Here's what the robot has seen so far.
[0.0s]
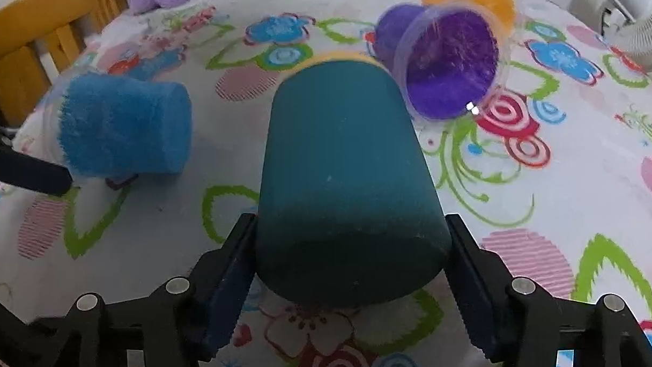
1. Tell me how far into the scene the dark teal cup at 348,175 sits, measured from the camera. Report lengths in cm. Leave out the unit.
9.6
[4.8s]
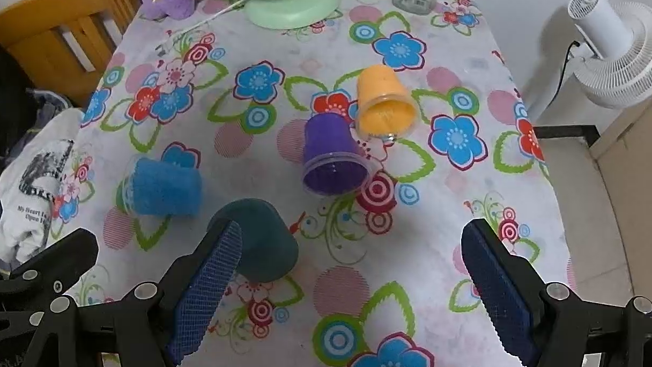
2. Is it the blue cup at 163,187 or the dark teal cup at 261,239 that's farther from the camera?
blue cup
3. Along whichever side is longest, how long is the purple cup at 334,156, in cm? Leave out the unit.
9.2
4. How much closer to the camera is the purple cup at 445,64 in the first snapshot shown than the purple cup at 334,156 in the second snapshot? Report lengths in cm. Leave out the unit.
9.7
